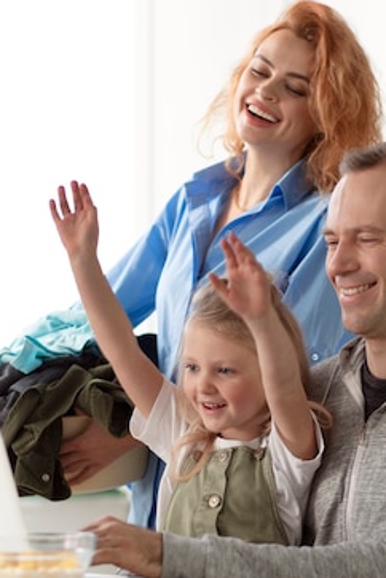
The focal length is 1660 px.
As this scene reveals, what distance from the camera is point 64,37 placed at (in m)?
4.80

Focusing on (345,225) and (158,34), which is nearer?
(345,225)

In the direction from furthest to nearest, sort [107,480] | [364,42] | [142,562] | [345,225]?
[364,42]
[107,480]
[345,225]
[142,562]

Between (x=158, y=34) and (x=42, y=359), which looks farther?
(x=158, y=34)

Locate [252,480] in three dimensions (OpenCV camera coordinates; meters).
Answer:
(0.08, 0.26, 2.24)

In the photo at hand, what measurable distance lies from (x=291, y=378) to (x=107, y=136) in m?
2.76

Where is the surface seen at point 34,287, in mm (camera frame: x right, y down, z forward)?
(-450, -4, 4725)

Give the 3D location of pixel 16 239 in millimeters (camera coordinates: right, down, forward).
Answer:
(-495, -139, 4688)

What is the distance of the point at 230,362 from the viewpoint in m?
2.32

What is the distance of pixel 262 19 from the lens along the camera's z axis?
14.7ft

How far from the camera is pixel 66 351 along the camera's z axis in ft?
9.07

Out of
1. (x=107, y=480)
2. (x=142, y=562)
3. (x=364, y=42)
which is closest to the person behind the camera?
(x=142, y=562)

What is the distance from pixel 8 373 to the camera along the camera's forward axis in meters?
2.72

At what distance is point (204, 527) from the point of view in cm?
222

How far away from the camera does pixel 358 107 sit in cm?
267

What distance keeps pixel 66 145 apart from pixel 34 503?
2.15 meters

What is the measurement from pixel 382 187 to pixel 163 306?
2.33 ft

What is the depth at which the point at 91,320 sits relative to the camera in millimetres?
2587

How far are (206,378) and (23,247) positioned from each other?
244 centimetres

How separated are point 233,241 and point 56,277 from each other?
2689mm

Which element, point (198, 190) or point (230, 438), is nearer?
point (230, 438)

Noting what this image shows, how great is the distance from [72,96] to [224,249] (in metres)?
2.79

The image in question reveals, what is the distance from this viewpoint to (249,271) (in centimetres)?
209
